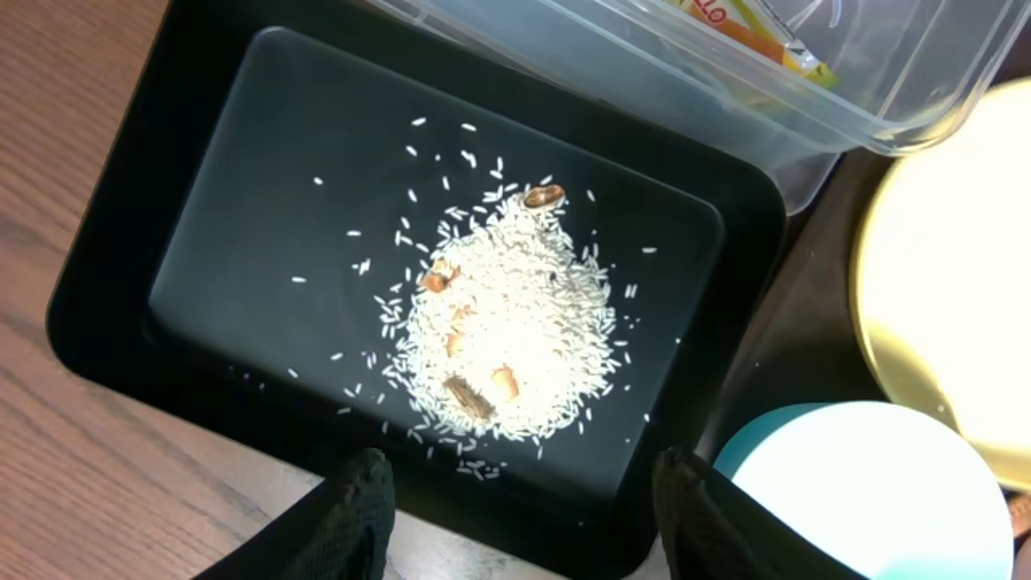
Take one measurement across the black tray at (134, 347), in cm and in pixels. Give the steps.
Physical size ≈ 26.8 cm
Edge pixels: (113, 151), (714, 393)
Apparent size = √((714 - 113)² + (393 - 151)²) = 648 px
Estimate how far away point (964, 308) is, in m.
0.250
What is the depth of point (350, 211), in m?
0.252
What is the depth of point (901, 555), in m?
0.220
